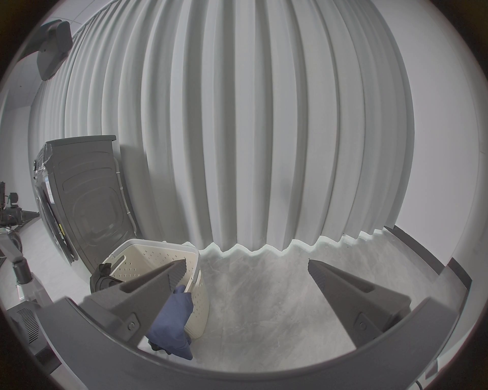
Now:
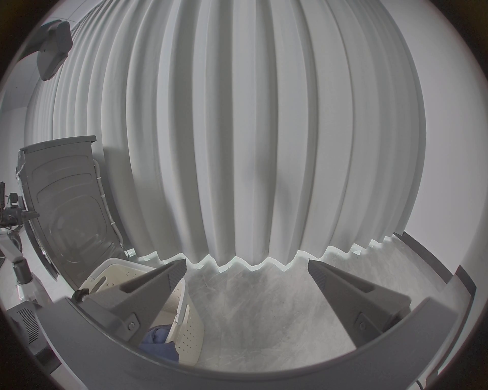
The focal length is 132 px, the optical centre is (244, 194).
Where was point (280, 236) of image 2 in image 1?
[276, 224]
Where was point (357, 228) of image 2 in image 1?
[345, 219]
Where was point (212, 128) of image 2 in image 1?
[219, 133]
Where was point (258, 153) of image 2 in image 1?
[257, 153]
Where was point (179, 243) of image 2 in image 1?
[187, 231]
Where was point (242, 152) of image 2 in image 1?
[243, 152]
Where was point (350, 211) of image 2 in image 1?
[338, 204]
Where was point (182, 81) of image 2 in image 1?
[193, 91]
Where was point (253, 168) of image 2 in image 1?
[252, 166]
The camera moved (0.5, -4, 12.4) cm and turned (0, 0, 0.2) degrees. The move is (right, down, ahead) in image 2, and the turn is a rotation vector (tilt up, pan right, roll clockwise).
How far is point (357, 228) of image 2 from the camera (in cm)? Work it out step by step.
Match in image 1: (345, 219)
Lens distortion: too large to triangulate
Estimated depth ≈ 67.5 cm
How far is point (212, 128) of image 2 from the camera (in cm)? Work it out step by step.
Match in image 1: (219, 133)
Lens distortion: too large to triangulate
Estimated depth ≈ 50.1 cm
